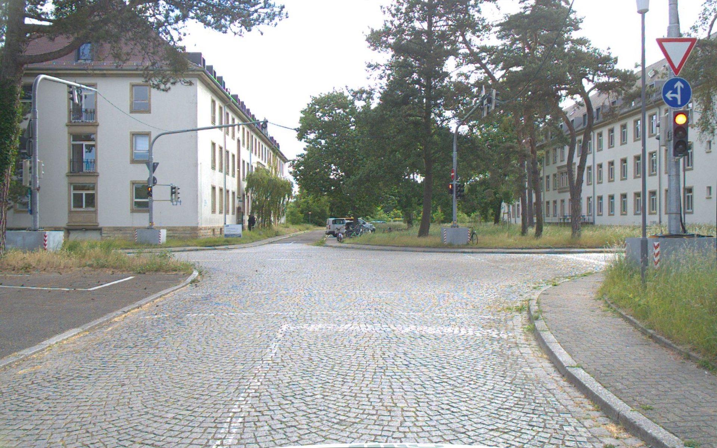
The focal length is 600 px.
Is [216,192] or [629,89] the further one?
[216,192]

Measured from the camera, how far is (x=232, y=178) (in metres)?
57.8

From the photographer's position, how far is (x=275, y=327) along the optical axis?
28.9ft

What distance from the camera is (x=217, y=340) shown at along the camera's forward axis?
787 cm

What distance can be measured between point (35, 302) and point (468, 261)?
51.5 feet

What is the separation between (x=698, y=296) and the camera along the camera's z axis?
713 cm

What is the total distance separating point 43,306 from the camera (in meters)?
11.0

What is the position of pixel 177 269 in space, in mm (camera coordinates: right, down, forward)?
(-5267, 1311, 16974)

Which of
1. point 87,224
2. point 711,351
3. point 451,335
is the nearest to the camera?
point 711,351

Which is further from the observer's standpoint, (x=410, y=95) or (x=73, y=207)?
(x=73, y=207)

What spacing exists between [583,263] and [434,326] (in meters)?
15.2

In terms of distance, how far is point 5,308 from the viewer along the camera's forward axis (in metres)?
10.6

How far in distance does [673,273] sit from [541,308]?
85.6 inches

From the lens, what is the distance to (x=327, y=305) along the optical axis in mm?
11029

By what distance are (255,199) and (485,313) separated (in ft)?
215

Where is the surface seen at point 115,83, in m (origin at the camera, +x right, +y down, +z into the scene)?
(-18.39, -9.64, 44.49)

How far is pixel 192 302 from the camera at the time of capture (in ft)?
39.2

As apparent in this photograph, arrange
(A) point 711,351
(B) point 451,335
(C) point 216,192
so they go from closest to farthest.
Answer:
(A) point 711,351 < (B) point 451,335 < (C) point 216,192

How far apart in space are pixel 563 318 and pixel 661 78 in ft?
27.3

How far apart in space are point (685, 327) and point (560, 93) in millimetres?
25950

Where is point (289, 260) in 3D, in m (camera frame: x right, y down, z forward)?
(-2.94, 1.51, 23.59)

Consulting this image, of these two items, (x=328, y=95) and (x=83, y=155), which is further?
(x=328, y=95)

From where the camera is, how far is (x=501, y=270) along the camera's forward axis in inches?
752
